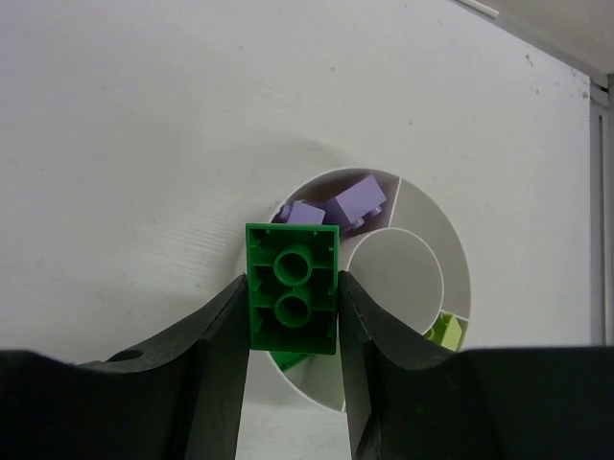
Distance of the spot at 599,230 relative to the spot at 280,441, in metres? Around 0.444 metres, point to point.
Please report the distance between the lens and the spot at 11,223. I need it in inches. I'd estimate 9.7 inches.
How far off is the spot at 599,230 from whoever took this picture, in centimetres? Around 45.7 centimetres.
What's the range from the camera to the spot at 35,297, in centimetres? About 24.4 centimetres from the camera.
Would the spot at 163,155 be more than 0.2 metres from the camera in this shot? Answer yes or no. yes
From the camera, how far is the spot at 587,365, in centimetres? Estimated at 3.3 centimetres.
